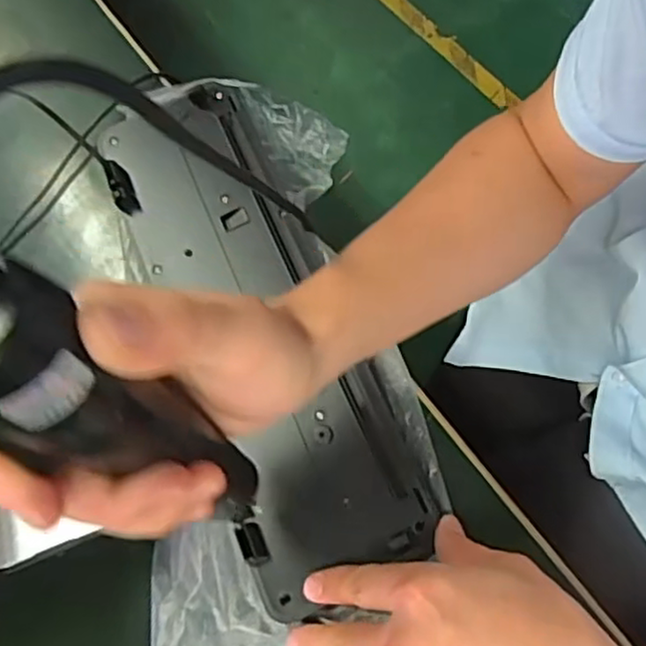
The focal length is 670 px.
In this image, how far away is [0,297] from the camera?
0.183 metres

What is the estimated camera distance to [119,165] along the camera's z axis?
0.502 m

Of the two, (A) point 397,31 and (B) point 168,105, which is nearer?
(B) point 168,105

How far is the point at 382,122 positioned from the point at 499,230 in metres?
0.936

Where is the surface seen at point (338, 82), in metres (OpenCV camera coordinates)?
(0.037, -0.482, 1.309)

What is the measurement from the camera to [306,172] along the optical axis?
535 mm

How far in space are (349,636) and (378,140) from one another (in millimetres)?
1080

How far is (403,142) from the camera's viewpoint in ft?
4.253

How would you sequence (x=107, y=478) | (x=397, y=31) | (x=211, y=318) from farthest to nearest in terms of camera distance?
(x=397, y=31), (x=107, y=478), (x=211, y=318)

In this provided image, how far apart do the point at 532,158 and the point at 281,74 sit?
1022 mm

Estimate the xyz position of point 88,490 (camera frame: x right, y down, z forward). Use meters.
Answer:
(-0.077, 0.055, 0.249)

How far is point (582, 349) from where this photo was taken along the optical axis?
1.576ft

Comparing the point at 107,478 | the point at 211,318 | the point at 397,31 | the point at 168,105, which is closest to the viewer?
the point at 211,318

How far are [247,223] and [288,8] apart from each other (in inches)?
45.28

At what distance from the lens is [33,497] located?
0.233 m

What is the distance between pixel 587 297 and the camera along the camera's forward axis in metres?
0.480

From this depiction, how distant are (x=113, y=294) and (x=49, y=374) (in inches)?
1.15

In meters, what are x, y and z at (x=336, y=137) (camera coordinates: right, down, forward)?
(0.013, -0.149, 0.526)

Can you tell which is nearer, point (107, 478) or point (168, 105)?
point (107, 478)

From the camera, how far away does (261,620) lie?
16.05 inches

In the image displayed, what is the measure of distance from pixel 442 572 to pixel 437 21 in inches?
50.56

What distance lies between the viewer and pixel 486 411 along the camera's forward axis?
1.744 ft
